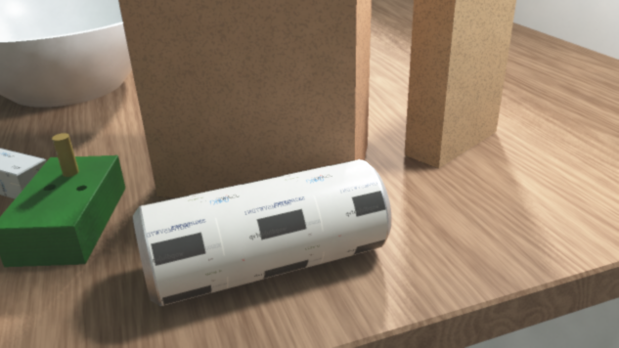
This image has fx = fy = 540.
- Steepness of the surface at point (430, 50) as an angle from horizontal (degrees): 90
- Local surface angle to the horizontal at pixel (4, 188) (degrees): 90
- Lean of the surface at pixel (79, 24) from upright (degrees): 36
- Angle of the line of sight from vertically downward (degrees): 60
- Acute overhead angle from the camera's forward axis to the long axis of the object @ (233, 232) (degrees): 70
